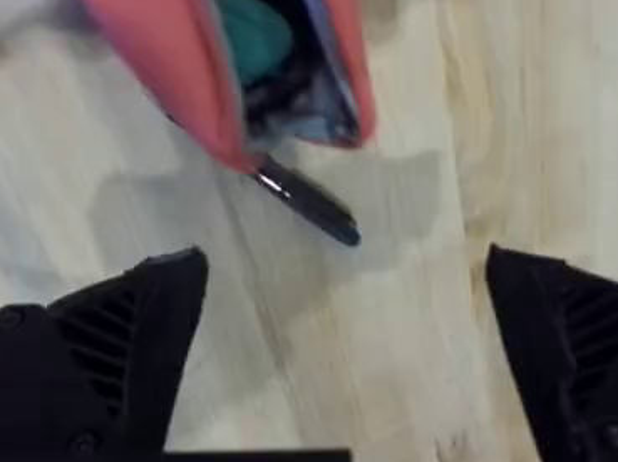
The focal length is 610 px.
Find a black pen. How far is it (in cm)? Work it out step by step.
Position in the image: (300, 200)
Edges: (262, 166), (360, 236)
Size in pixels = sqrt((360 - 262)^2 + (236 - 166)^2) = 120 px
Actual size: about 7.1 cm
Distance = focal length * actual size / size in pixels = 610 * 7.1 / 120 = 36.1 cm
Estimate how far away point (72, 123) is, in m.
0.298
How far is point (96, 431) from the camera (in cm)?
11.4
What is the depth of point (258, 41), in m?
0.269
